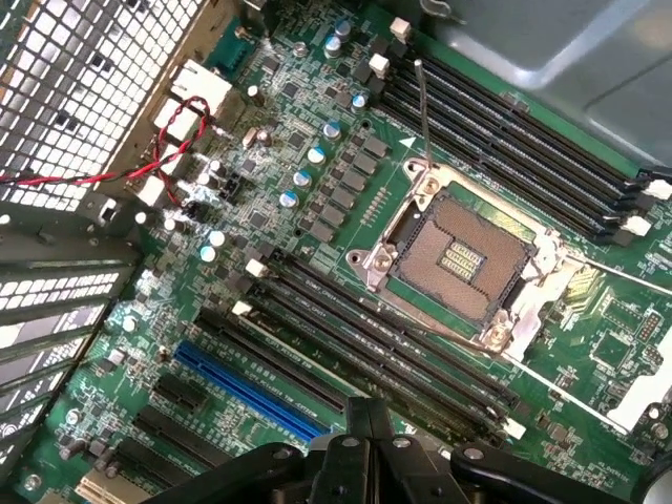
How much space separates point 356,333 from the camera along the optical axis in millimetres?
211

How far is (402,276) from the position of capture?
0.213 m

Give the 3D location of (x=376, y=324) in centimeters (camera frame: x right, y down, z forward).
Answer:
(2.2, 3.6, 21.6)

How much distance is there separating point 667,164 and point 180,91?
23.7 centimetres

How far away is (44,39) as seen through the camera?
0.122 meters

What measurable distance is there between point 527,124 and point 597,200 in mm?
54

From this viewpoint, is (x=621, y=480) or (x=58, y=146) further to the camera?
(x=621, y=480)

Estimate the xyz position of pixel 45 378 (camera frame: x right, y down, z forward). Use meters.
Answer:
(-0.143, 0.060, 0.201)

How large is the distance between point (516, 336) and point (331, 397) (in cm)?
9.7

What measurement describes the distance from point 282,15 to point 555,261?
0.191 m

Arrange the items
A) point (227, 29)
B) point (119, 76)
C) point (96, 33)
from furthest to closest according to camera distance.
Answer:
1. point (227, 29)
2. point (119, 76)
3. point (96, 33)

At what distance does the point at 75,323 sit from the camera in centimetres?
19.6

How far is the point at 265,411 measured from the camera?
20.9 centimetres

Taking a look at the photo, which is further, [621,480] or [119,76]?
[621,480]

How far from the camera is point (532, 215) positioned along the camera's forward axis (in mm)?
215

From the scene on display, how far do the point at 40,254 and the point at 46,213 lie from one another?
24mm

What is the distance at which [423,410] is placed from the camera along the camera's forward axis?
21.3 cm

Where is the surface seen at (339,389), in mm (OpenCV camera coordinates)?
(2, 70, 218)

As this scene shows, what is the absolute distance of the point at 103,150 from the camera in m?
0.175

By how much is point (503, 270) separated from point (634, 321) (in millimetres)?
75

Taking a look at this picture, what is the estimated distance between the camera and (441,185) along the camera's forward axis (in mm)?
210

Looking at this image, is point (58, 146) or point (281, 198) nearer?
point (58, 146)

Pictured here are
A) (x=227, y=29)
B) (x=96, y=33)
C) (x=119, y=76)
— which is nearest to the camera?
(x=96, y=33)
